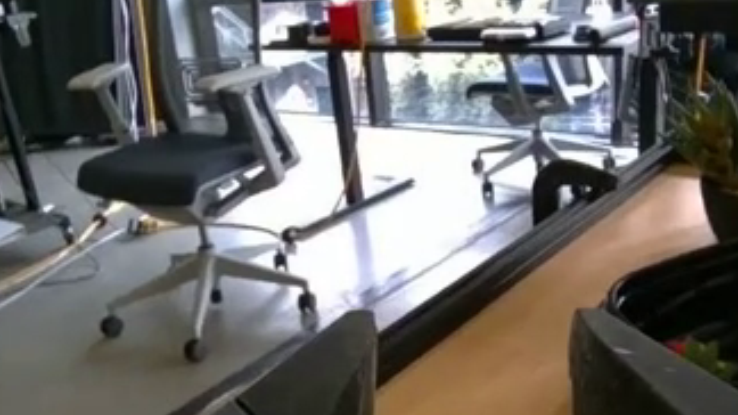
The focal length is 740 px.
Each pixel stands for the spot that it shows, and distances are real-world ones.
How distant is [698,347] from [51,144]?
427.2 cm

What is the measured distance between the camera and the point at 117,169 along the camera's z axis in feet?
6.739

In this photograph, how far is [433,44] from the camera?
2.346 metres

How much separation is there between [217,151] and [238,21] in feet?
1.377

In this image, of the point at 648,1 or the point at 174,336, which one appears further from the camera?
the point at 174,336

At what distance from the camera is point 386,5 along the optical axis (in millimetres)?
2532

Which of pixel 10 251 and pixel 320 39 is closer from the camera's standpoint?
pixel 320 39

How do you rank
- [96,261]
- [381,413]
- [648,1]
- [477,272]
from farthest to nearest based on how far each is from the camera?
[96,261], [648,1], [477,272], [381,413]

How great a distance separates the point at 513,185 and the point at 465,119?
512 millimetres

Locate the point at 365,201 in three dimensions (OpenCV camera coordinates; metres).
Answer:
(-0.011, -0.024, 3.302)

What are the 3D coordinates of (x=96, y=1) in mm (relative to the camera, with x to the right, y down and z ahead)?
(-1375, -1045, 3818)

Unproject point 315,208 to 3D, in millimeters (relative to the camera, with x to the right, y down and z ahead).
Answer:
(-226, 6, 3209)

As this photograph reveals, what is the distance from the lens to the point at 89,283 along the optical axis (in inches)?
112.37

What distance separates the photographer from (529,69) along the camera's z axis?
10.048 ft

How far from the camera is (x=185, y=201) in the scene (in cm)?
192.8

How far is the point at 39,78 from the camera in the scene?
391.2 cm

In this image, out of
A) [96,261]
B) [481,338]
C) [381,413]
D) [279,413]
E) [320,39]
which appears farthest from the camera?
[96,261]

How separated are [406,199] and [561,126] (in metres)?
0.796

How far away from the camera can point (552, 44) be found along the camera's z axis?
2.100 meters

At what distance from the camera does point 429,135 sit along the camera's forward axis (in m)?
3.808

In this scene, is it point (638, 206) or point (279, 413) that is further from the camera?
point (638, 206)

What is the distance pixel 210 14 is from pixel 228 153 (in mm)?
467

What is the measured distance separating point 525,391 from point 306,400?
365 millimetres
